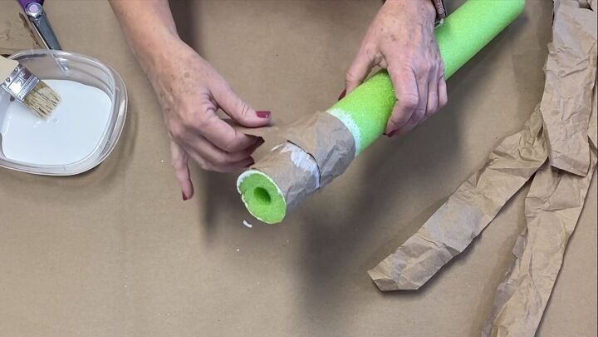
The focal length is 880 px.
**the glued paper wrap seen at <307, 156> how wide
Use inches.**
Maybe 2.7 in.

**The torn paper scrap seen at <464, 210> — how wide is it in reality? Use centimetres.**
roughly 5.8 cm

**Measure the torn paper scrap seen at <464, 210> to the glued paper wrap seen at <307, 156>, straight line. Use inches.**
About 12.2 in.

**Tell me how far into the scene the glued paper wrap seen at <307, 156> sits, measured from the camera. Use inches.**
It's about 34.3 in away.

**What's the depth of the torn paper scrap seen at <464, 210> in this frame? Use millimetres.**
It's about 1101 mm away.

